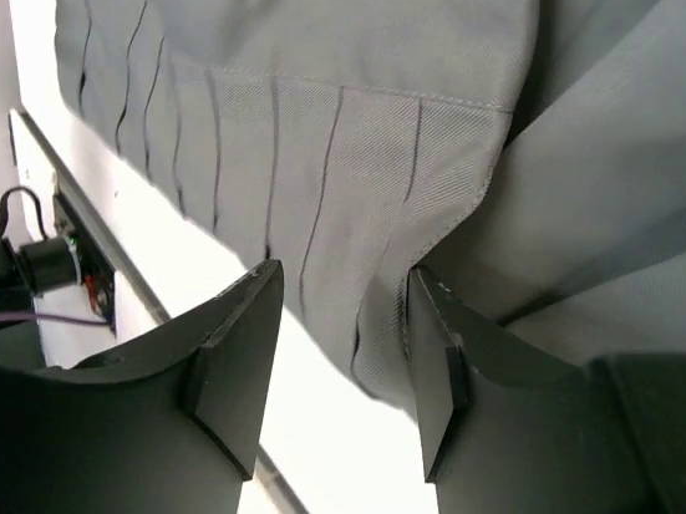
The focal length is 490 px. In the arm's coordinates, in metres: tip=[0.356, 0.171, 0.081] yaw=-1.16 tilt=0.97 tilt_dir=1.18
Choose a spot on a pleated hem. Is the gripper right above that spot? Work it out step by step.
Pleated hem: pixel (339, 141)
Where the gripper would land: (390, 261)
Error right in the picture ≈ -0.045 m
Error up in the picture ≈ 0.036 m
Picture right, in the arm's axes = (cos(yaw), sin(yaw)) = (cos(-1.16), sin(-1.16)) = (0.399, -0.917)
Picture up, in the arm's axes = (-sin(yaw), cos(yaw)) = (0.917, 0.399)
Move = error right * picture right + error up * picture up = -0.045 * (0.399, -0.917) + 0.036 * (0.917, 0.399) = (0.015, 0.056) m
Target = tip + move = (0.356, 0.171) + (0.015, 0.056) = (0.371, 0.227) m
Distance to move = sqrt(0.015^2 + 0.056^2) = 0.058 m
Lined up (within 0.02 m)? 0.058 >= 0.02, so no
